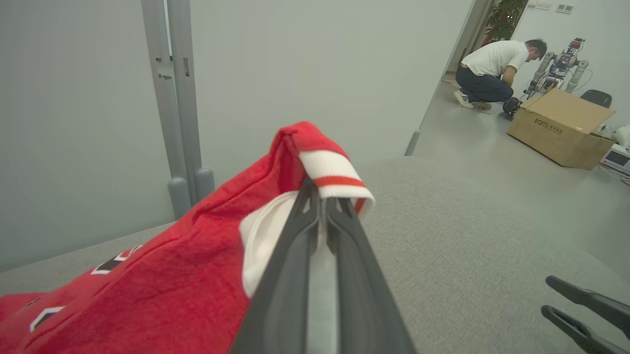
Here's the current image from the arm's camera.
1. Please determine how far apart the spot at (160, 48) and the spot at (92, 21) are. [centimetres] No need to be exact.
Roughly 10 centimetres
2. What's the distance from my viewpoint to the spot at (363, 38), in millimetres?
Roughly 692 millimetres
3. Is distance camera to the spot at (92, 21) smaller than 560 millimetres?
Yes
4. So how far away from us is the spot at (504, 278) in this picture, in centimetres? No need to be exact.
Roughly 33 centimetres
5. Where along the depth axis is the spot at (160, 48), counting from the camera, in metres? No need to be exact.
Roughly 0.42 metres
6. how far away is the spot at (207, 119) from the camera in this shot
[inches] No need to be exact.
Roughly 21 inches
